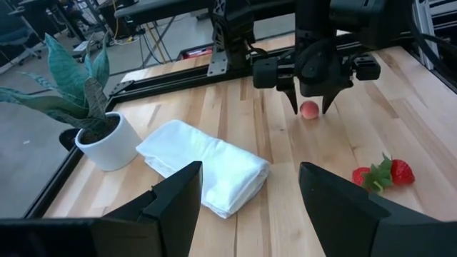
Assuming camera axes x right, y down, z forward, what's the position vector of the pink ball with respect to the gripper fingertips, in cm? (12.8, -6.0, 29.6)
